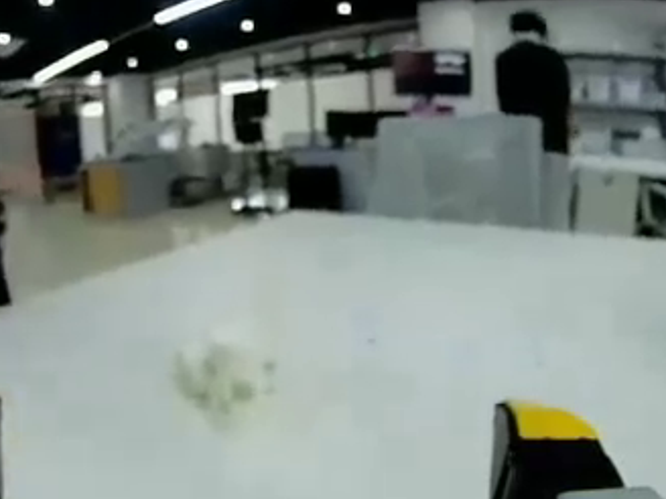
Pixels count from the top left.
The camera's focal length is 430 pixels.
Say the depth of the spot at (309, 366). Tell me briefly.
From the lens, the spot at (309, 366) is about 42.9 cm away.

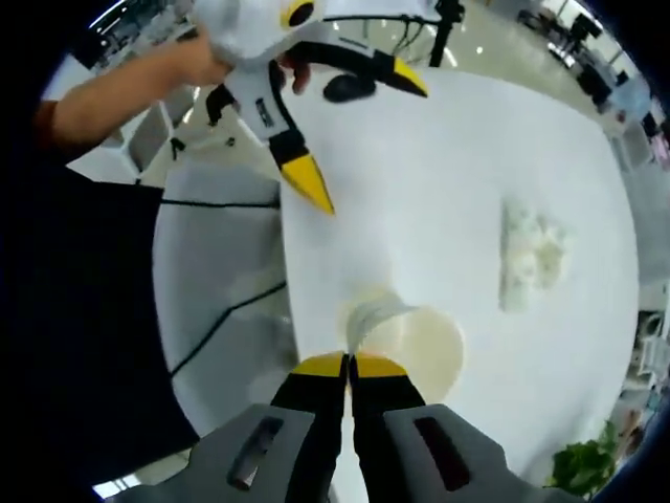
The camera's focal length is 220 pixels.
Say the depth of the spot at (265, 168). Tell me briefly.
From the lens, the spot at (265, 168) is about 114.4 cm away.

